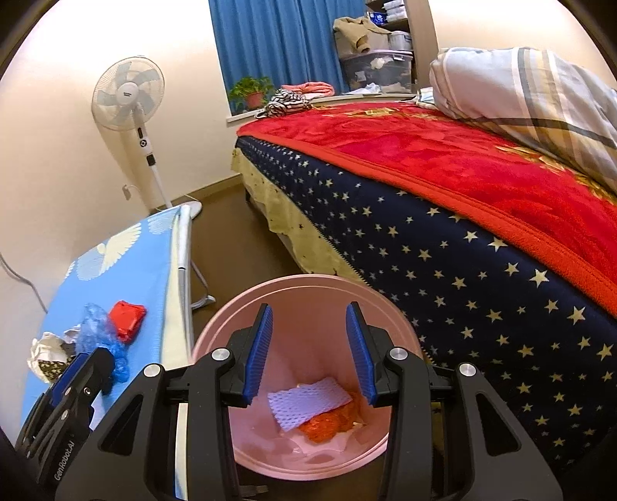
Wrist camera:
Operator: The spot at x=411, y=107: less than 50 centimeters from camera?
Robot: no
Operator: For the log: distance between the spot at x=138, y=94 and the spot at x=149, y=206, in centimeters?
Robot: 81.2 centimeters
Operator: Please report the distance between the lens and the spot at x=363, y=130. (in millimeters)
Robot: 364 millimeters
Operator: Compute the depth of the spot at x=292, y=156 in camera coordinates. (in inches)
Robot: 15.7 inches
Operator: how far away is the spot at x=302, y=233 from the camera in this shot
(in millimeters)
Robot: 454 millimeters
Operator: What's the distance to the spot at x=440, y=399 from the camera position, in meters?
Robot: 0.062 meters
